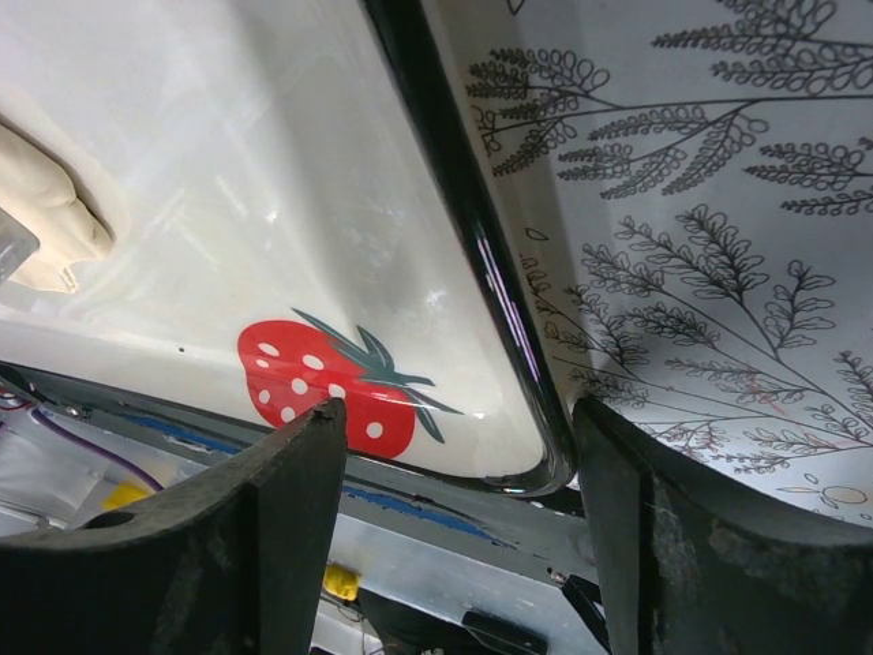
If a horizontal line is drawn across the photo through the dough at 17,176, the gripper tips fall below it.
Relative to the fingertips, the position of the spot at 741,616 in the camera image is lower.
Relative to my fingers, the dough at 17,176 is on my left.
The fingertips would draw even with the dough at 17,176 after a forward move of 0.032 metres.
